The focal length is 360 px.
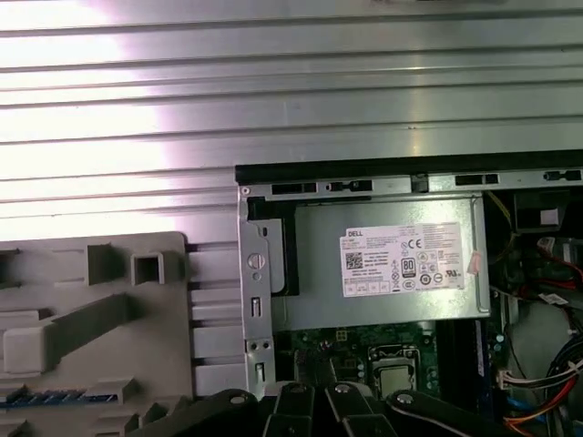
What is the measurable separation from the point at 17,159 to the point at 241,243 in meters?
0.317

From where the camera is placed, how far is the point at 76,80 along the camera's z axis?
0.380 meters

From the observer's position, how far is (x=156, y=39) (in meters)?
0.384

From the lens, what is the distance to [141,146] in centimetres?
37.9

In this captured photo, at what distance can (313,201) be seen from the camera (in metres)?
0.221

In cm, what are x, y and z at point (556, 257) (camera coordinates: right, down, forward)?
(23.3, 3.0, 31.3)

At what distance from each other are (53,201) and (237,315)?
0.745 ft

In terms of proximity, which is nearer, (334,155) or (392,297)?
(392,297)

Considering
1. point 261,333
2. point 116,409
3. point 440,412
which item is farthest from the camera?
point 116,409

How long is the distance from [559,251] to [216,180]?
0.332 m

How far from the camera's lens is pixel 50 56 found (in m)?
0.381

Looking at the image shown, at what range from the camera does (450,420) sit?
0.096 meters

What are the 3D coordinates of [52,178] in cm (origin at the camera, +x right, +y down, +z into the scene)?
(-25.0, -4.7, 37.6)

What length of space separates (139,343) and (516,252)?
394mm

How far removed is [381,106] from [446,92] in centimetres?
7.5

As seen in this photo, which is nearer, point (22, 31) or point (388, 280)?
point (388, 280)

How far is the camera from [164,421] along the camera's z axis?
91 millimetres

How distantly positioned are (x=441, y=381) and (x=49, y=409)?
400mm

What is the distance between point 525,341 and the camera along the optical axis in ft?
1.255

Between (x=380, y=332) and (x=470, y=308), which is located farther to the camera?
(x=380, y=332)

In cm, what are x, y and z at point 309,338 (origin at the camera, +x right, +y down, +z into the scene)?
(1.9, 11.5, 36.1)

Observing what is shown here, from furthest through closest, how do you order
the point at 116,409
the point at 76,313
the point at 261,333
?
1. the point at 116,409
2. the point at 76,313
3. the point at 261,333

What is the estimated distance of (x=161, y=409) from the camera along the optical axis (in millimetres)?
356
